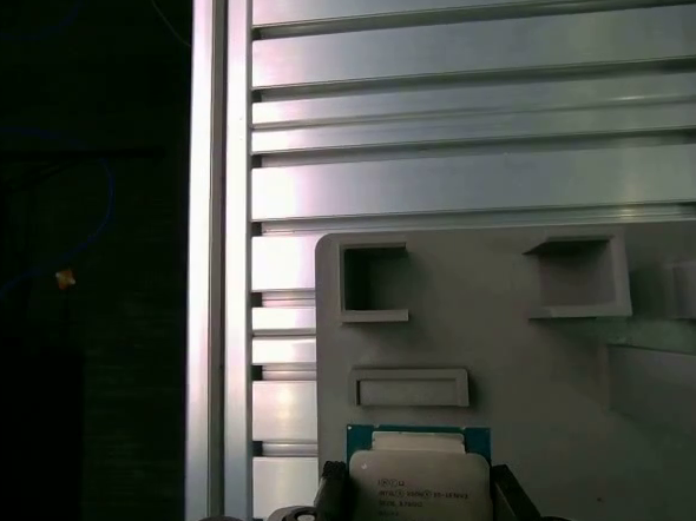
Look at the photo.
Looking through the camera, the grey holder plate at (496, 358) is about 24.3 cm away.
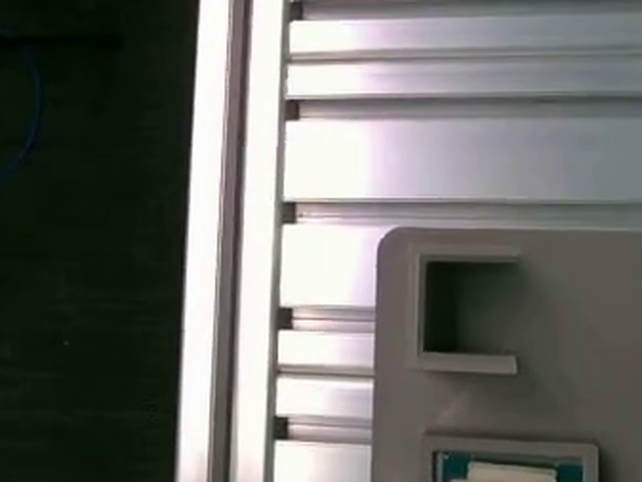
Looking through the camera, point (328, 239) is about 28.2 cm away.
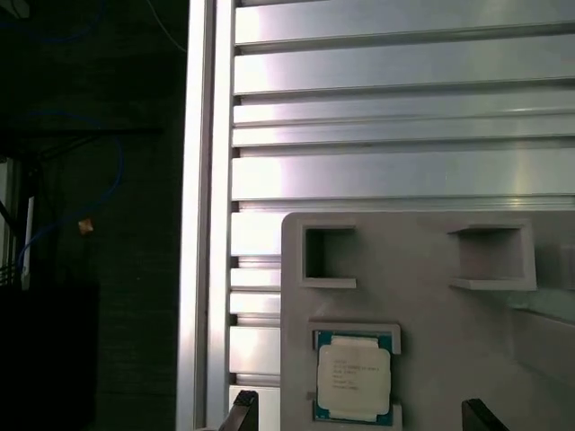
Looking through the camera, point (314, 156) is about 24.6 cm away.
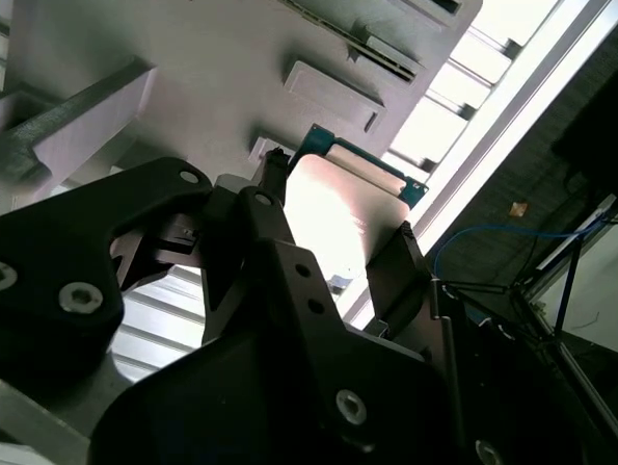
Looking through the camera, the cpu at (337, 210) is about 14.8 cm away.
